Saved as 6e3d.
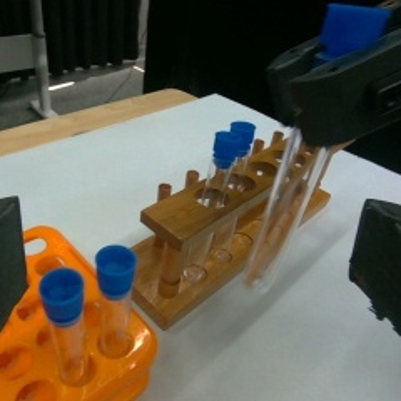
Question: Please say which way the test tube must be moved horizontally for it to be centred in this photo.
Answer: Right.

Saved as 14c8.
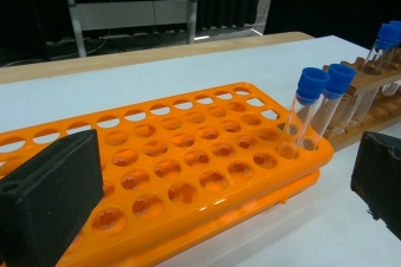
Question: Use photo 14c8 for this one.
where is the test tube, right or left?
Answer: Right.

